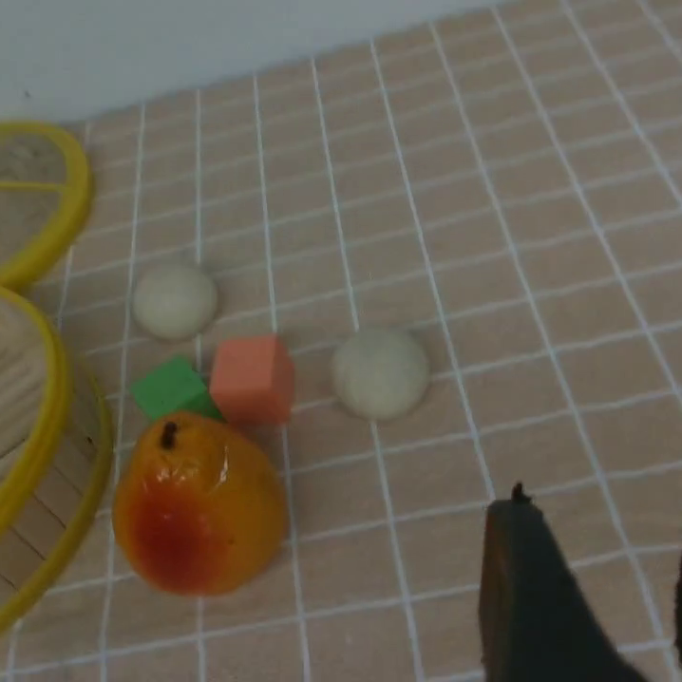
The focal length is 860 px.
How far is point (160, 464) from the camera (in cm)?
36.6
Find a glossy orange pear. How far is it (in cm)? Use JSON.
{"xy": [199, 498], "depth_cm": 36.6}
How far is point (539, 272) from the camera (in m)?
0.482
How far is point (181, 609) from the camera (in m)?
0.416
